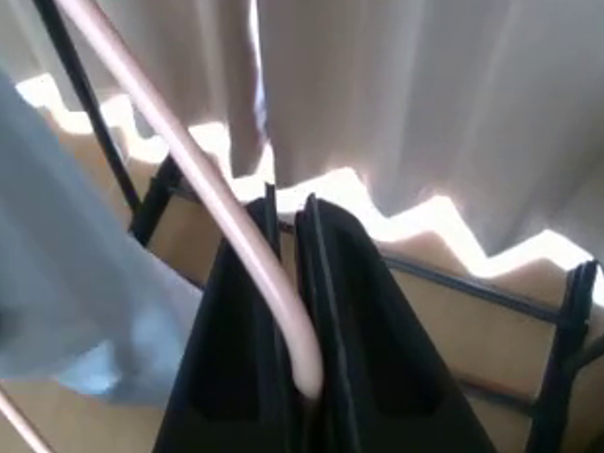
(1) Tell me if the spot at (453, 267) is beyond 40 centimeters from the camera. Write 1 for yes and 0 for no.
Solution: 1
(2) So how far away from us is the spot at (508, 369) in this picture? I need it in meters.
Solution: 1.036 meters
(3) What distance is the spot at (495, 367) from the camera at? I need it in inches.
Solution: 40.8 inches
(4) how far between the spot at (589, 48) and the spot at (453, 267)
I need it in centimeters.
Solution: 45.3 centimeters
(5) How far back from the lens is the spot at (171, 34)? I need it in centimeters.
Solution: 88.7 centimeters
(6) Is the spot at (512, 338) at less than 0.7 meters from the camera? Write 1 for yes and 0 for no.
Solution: 0
